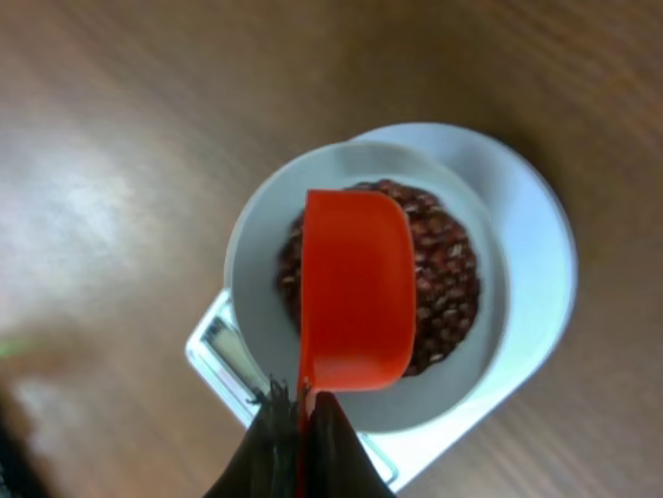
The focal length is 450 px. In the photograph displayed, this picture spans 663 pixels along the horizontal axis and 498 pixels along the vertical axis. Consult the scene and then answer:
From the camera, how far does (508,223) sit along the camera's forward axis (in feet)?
0.675

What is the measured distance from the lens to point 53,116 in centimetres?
35.3

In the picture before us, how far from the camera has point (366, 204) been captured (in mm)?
117

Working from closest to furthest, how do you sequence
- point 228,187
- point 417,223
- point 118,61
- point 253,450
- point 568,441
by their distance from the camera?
point 253,450
point 417,223
point 568,441
point 228,187
point 118,61

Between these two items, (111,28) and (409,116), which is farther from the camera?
(111,28)

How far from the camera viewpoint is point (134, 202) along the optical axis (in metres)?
0.327

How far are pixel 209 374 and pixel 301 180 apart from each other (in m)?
0.162

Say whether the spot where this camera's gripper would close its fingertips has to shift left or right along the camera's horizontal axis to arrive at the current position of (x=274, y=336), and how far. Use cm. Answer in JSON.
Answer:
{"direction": "left", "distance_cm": 2.1}

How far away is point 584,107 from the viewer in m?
0.228

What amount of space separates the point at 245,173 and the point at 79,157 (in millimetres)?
153

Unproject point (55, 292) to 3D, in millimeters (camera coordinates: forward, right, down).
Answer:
(359, -229, 36)

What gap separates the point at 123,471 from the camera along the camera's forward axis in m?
0.342

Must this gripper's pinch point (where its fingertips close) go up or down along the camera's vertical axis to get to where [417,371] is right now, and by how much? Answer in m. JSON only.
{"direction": "down", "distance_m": 0.023}

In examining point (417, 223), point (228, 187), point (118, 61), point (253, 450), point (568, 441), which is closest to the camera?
point (253, 450)

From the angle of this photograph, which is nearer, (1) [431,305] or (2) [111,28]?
(1) [431,305]

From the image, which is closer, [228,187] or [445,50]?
[445,50]

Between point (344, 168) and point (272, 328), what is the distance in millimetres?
80

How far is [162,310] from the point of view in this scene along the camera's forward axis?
323 millimetres

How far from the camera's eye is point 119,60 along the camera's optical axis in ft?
1.074

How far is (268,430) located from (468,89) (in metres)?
0.225

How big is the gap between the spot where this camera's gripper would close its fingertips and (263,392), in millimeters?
193

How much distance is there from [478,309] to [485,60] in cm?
13.5

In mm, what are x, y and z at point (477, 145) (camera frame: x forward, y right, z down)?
(210, 67, -47)

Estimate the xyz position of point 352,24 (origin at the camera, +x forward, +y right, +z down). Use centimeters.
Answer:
(26.7, 1.3, -13.4)

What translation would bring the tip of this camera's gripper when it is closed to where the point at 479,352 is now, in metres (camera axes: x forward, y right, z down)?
(0.092, 0.066, 0.008)

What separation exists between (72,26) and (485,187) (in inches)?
13.40

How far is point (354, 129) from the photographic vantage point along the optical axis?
269 mm
